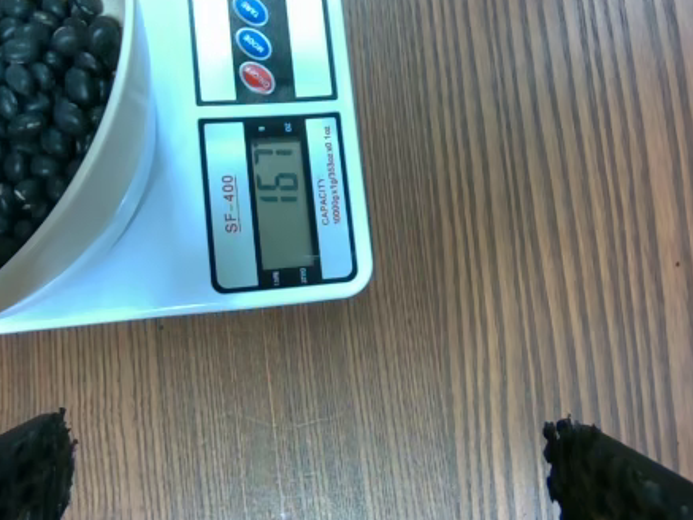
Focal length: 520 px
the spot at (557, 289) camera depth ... 22.6 centimetres
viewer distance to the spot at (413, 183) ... 22.6 centimetres
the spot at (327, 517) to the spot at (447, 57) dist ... 20.4 centimetres
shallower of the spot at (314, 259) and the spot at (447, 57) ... The spot at (314, 259)
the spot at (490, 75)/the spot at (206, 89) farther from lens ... The spot at (490, 75)
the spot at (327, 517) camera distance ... 20.9 centimetres
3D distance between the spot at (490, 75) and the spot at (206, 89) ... 12.5 centimetres
